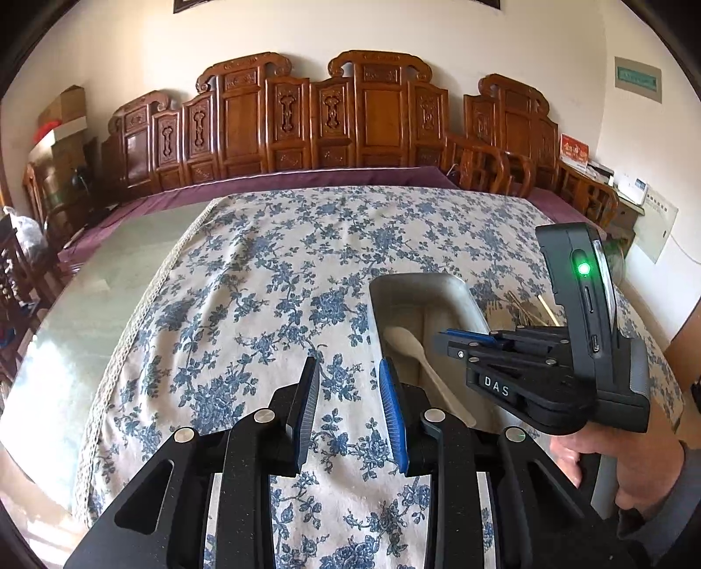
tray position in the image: (416, 279)
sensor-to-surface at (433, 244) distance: 18.5 inches
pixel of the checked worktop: checked worktop not visible
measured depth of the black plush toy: black plush toy not visible
